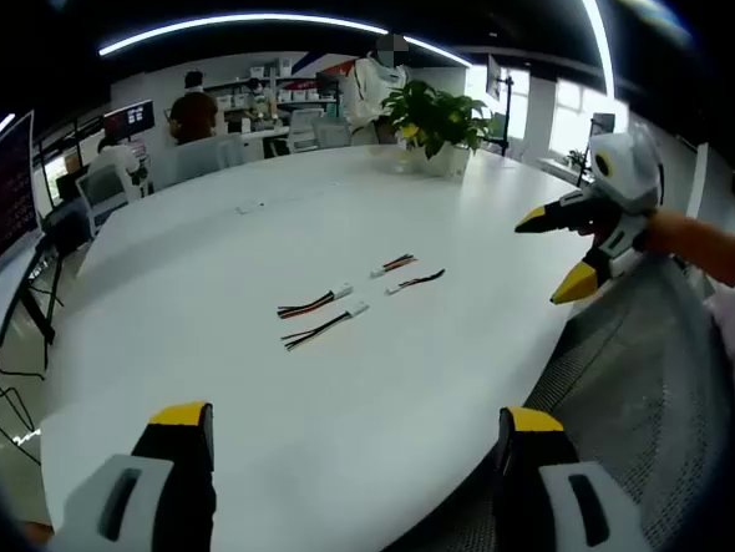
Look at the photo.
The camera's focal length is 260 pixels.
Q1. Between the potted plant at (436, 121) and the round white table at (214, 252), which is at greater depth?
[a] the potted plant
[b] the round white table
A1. a

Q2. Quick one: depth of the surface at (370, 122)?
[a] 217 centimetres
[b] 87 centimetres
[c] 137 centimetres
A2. c

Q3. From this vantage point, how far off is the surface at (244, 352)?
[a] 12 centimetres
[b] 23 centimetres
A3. b

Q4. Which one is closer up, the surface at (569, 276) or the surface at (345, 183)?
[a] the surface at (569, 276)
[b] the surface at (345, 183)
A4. a

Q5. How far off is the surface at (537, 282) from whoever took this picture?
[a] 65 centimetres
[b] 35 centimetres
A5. b

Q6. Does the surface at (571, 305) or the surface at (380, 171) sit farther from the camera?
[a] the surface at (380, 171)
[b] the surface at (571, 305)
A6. a

